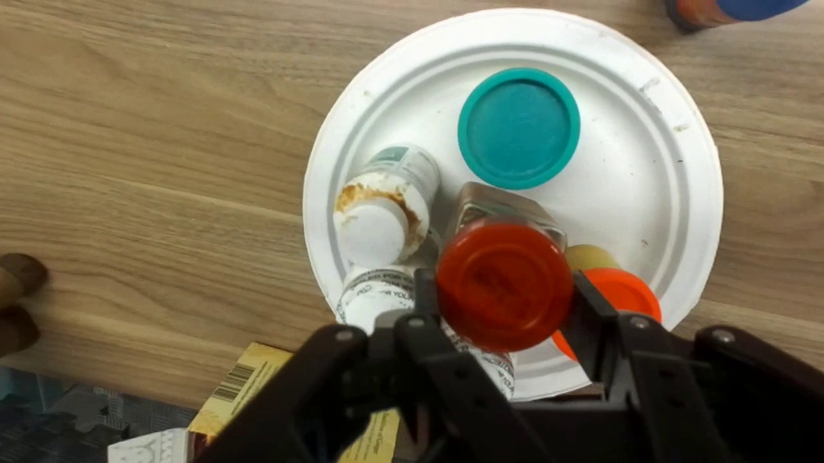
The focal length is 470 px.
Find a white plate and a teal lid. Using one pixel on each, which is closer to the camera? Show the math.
White plate: at (633, 198), depth ≈ 25.5 cm
Teal lid: at (519, 123), depth ≈ 19.9 cm
Depths: 19.9 < 25.5
Closer: teal lid
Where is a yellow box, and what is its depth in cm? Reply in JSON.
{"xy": [261, 361], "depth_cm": 30.5}
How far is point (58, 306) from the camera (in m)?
0.334
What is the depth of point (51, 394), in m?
0.554
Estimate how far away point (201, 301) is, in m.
0.317
